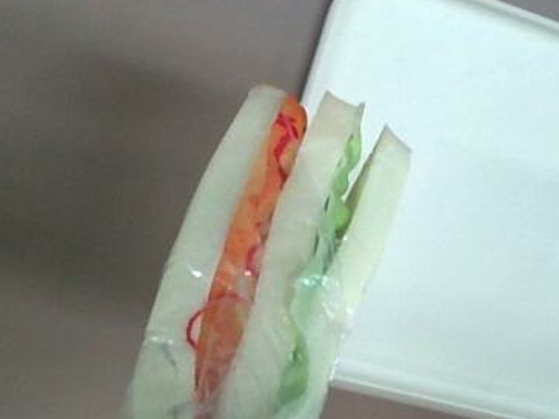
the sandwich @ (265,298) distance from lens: 4.5 in
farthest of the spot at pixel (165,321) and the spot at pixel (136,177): the spot at pixel (136,177)
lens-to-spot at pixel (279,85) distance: 14.1 in
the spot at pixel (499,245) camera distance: 15.4 in
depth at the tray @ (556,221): 15.2 in
